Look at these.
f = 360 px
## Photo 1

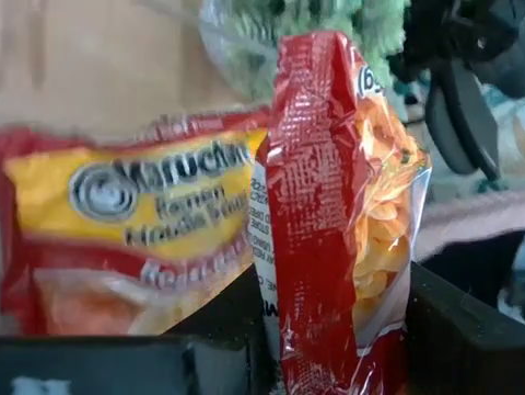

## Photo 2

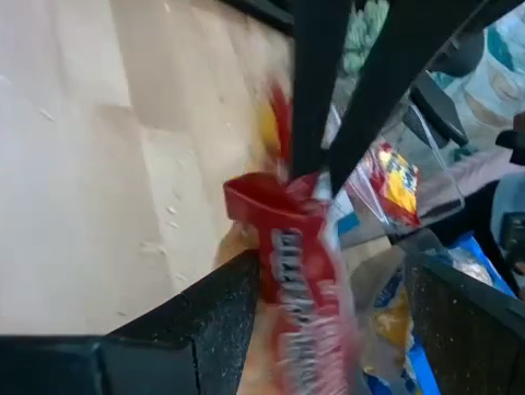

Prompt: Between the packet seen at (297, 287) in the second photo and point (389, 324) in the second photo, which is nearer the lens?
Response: the packet seen at (297, 287) in the second photo

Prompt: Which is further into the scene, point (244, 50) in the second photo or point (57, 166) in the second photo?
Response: Point (244, 50) in the second photo lies farther out.

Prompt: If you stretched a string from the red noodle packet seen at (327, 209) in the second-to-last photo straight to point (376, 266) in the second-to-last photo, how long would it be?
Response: Around 0.6 in.

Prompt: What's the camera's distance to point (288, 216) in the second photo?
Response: 3.5 in from the camera.

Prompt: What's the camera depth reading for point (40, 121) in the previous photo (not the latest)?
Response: Estimated at 7.3 in.

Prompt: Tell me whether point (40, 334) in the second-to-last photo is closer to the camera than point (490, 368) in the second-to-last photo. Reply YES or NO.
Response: NO

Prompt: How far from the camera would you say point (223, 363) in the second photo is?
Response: I'd estimate 2.9 in.

